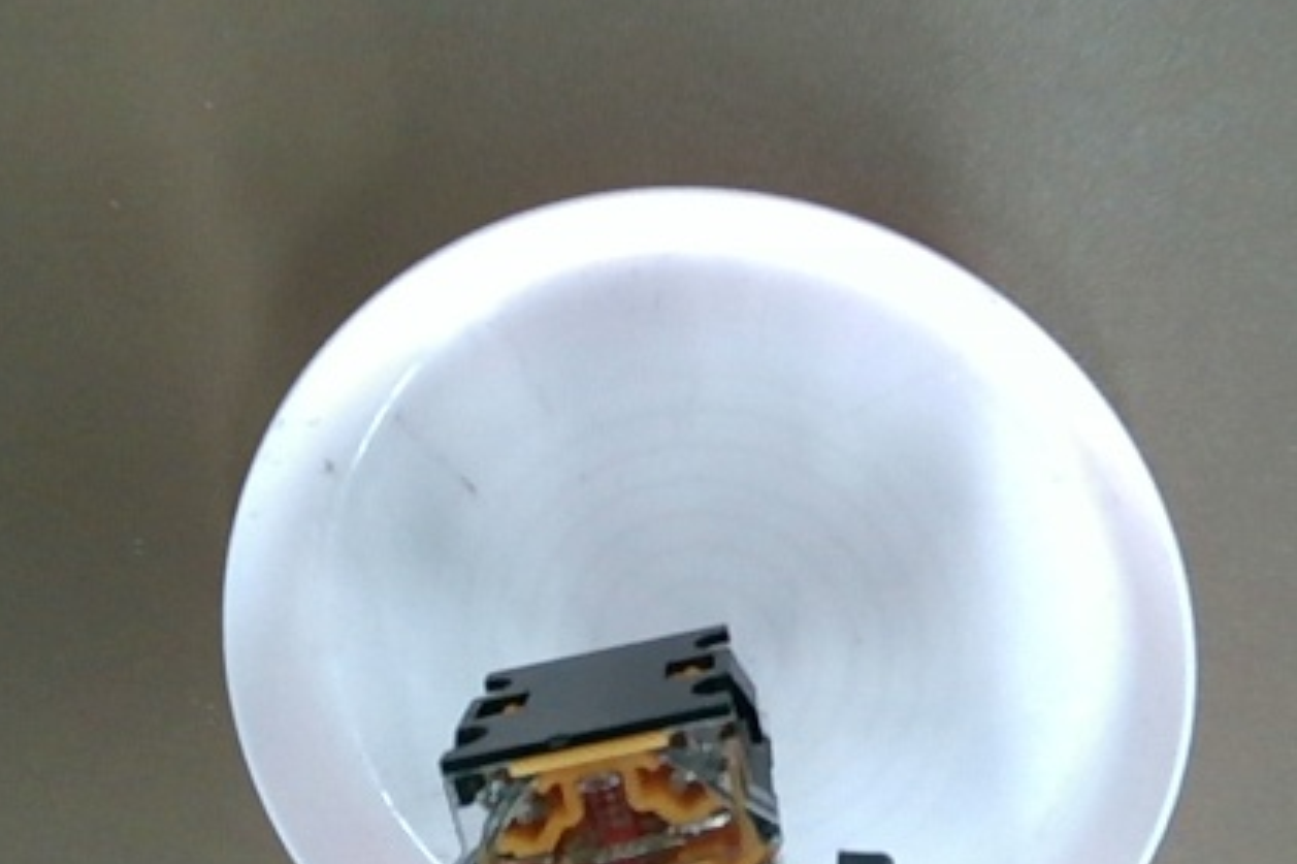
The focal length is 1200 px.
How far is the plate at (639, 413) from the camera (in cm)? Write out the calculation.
Physical span ≈ 18.1 cm
Opposite edges: (230, 559), (1191, 609)
Apparent span = √((1191 − 230)² + (609 − 559)²) = 962 px
Depth = focal length × physical span ÷ apparent span = 1200 × 18.1 ÷ 962 = 22.6 cm
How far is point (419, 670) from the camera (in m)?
0.25
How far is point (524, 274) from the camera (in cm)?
21.7
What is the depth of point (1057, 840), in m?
0.24
